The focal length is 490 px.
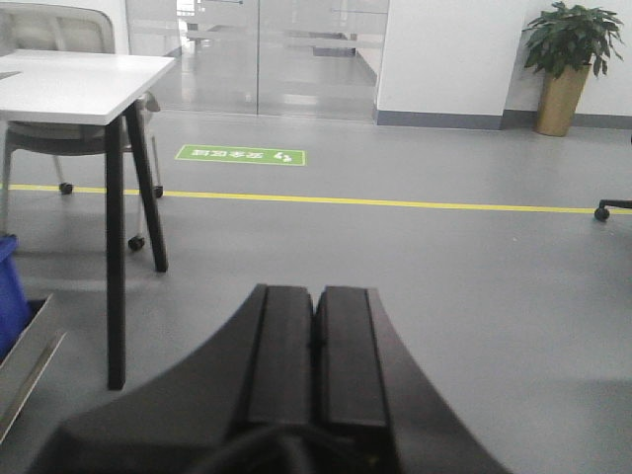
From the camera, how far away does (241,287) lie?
171.0cm

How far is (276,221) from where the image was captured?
86.33 inches

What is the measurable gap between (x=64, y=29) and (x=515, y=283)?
1.80m

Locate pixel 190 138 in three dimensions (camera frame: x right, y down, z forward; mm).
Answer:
(-752, -508, 3237)

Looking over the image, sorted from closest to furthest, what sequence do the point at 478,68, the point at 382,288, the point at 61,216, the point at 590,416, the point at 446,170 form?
1. the point at 590,416
2. the point at 382,288
3. the point at 61,216
4. the point at 446,170
5. the point at 478,68

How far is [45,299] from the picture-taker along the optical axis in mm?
1058

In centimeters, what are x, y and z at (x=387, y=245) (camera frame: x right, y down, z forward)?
(35.1, 12.6, 204.7)

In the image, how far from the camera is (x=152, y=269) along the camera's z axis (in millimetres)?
1789

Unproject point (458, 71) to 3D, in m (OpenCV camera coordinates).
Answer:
(1.132, -1.052, 3.589)

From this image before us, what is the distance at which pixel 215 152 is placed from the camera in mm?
3028

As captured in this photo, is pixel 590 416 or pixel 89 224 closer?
pixel 590 416

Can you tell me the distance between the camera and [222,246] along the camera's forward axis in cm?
197.0

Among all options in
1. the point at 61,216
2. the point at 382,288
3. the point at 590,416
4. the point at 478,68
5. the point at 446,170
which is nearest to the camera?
the point at 590,416

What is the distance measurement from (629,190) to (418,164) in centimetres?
117.1

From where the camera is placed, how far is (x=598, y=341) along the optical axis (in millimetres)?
1543

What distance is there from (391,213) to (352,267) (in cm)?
55.7

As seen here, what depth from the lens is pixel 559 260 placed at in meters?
2.00

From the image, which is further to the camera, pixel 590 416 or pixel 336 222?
pixel 336 222

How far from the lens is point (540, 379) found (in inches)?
54.13

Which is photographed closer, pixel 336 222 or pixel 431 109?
pixel 336 222

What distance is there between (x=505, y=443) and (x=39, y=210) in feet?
6.57

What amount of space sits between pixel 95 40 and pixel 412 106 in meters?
2.55

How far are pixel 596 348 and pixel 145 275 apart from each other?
149.7cm
